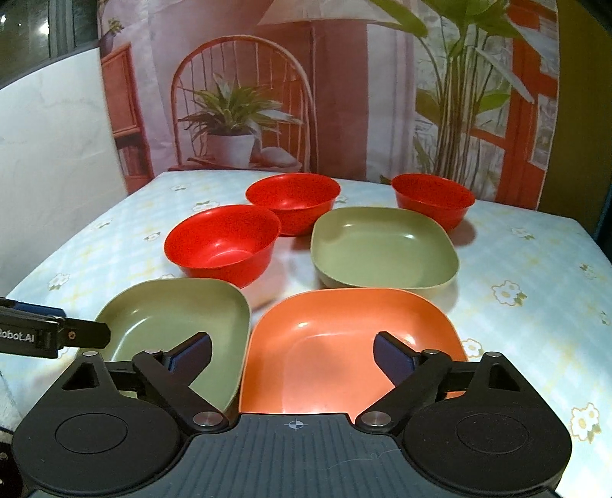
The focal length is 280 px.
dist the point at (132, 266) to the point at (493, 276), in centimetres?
45.0cm
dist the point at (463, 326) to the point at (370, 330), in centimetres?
8.9cm
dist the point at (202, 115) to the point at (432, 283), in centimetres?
66.6cm
